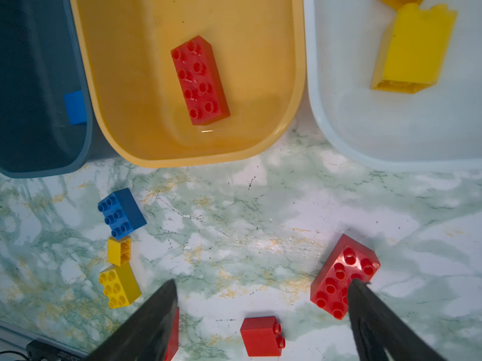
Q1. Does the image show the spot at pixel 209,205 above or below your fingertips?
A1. above

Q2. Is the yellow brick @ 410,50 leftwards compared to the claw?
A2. no

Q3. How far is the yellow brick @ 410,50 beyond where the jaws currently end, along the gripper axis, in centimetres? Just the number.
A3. 8.3

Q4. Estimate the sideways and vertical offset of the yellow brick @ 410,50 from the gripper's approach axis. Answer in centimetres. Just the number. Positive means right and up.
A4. [9.5, 9.7]

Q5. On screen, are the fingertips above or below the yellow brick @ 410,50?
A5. below

